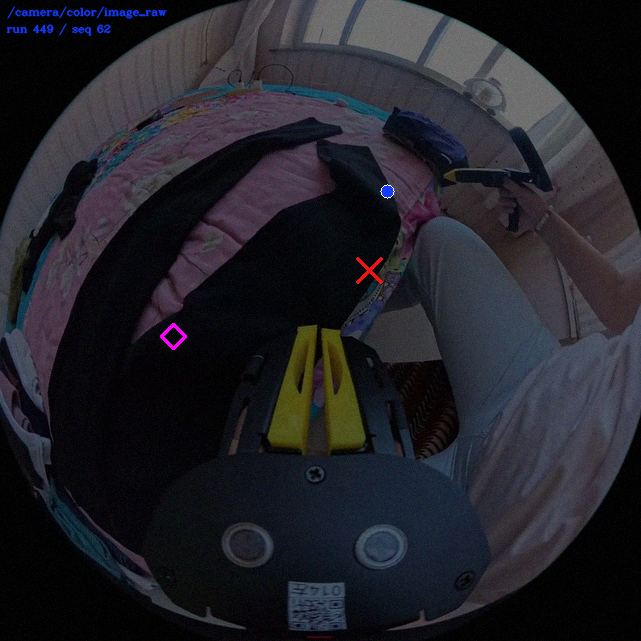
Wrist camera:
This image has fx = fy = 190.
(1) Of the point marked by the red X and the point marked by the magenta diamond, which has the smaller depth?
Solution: The point marked by the magenta diamond
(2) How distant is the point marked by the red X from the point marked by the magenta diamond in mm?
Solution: 232 mm
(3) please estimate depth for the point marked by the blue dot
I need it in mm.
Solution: 244 mm
